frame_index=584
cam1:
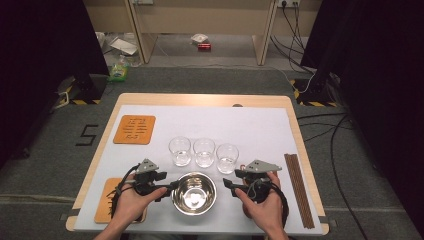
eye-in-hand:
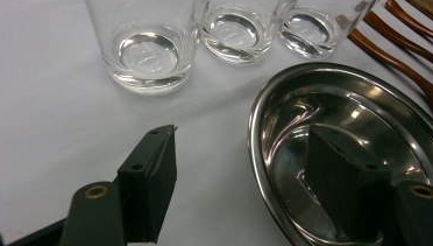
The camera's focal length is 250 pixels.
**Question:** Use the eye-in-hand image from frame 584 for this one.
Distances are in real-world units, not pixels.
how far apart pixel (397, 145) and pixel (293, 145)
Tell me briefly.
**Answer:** Pixel (397, 145) and pixel (293, 145) sit about 6.8 centimetres from each other.

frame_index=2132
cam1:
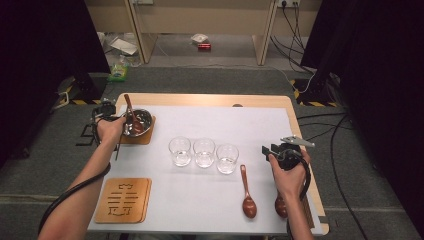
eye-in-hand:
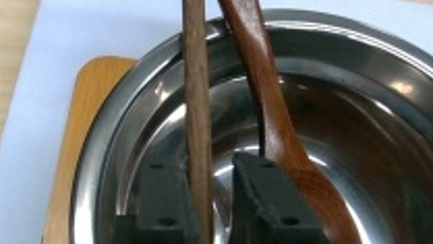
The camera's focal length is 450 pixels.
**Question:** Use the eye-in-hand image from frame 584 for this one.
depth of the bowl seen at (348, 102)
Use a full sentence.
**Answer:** The camera depth at the bowl seen at (348, 102) is 17.6 centimetres.

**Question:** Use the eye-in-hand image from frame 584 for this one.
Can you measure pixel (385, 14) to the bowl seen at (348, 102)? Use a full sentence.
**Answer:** The real-world distance between pixel (385, 14) and the bowl seen at (348, 102) is approximately 22.4 centimetres.

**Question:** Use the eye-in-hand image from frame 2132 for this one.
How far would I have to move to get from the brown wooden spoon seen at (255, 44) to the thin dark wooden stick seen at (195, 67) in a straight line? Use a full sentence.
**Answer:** From the brown wooden spoon seen at (255, 44) to the thin dark wooden stick seen at (195, 67) it is 3.6 centimetres.

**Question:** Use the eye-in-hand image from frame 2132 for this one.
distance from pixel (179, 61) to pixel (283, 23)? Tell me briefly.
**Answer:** As the crow flies, pixel (179, 61) to pixel (283, 23) is 3.7 centimetres.

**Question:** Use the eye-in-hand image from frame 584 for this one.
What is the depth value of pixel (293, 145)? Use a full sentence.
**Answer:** Seen from the camera, pixel (293, 145) lies at a depth of 18.1 centimetres.

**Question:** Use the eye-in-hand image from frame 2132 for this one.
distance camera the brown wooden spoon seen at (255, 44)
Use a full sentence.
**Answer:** In camera coordinates, the brown wooden spoon seen at (255, 44) has a depth of 13.8 centimetres.

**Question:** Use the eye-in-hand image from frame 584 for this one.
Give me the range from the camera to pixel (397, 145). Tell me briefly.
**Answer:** Looking through the camera, pixel (397, 145) is about 16.7 centimetres away.

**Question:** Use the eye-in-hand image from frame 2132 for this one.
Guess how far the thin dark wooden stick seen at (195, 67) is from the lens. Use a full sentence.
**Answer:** Along the camera's viewing axis, the thin dark wooden stick seen at (195, 67) is 10.8 centimetres out.

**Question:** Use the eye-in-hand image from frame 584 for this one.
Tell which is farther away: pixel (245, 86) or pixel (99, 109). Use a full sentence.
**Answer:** From the camera's viewpoint, the farther of pixel (245, 86) and pixel (99, 109) is pixel (245, 86).

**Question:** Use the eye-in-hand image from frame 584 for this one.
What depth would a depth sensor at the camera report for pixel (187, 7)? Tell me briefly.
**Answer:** Pixel (187, 7) lies at roughly 13.0 centimetres from the camera.

